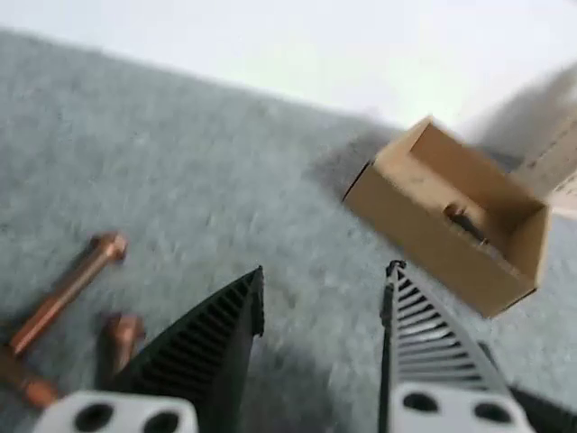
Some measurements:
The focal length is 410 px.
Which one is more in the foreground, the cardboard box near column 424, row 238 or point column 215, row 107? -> cardboard box near column 424, row 238
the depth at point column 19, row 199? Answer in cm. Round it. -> 23
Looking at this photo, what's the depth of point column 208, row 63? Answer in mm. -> 390
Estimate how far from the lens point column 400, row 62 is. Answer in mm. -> 434
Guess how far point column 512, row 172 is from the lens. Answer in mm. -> 542
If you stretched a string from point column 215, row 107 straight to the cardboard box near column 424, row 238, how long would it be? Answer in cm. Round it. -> 22
